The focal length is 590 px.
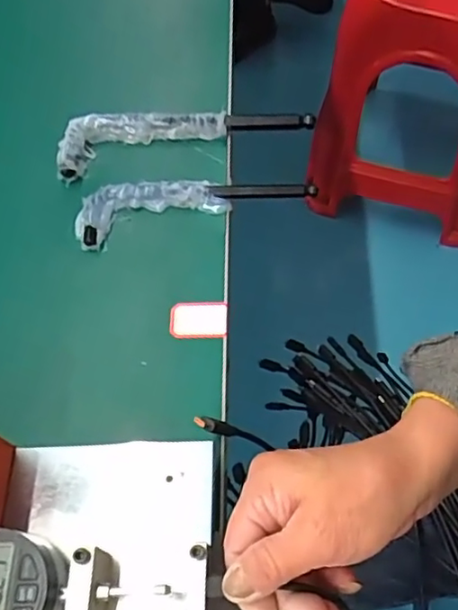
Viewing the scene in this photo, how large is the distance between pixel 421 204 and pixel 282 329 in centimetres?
61.2

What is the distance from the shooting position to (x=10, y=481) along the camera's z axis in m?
0.31

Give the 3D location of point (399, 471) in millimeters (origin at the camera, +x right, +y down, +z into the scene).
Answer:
(76, 75, 252)

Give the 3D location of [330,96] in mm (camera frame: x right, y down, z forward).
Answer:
(192, -379, 1110)

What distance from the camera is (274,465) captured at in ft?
0.88

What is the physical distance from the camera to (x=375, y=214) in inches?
55.19

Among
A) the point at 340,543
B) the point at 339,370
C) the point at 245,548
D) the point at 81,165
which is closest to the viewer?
the point at 340,543

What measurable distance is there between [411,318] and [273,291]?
0.40 metres

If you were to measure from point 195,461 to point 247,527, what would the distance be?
0.05m

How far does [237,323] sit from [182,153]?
1.23 metres

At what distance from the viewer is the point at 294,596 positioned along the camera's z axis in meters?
0.26

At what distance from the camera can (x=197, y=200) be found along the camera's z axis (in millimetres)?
418

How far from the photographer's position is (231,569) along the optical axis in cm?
25.7

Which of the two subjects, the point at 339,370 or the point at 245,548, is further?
the point at 339,370

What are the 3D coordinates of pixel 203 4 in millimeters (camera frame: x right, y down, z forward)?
(-19, -269, 569)

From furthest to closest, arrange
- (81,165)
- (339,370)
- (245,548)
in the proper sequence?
(339,370) → (81,165) → (245,548)

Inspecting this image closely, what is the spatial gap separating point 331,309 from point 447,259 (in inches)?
13.53

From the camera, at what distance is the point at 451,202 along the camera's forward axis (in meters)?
1.19

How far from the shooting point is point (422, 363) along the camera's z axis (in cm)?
31.4

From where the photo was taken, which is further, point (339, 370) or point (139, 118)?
point (339, 370)

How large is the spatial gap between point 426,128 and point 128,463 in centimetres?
144.2

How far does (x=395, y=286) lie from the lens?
1.59 m

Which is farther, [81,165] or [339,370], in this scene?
[339,370]
